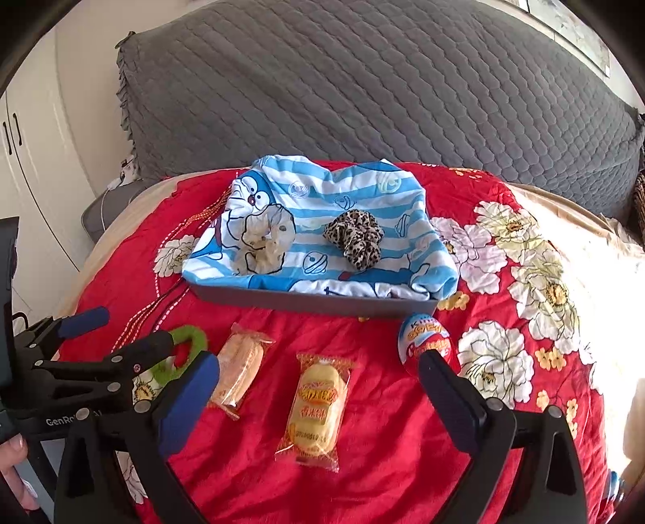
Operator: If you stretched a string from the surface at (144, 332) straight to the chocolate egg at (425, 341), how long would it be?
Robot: 13.3 inches
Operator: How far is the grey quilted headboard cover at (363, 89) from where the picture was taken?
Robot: 17.9 inches
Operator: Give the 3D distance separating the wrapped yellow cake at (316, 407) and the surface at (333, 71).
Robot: 25.7 inches
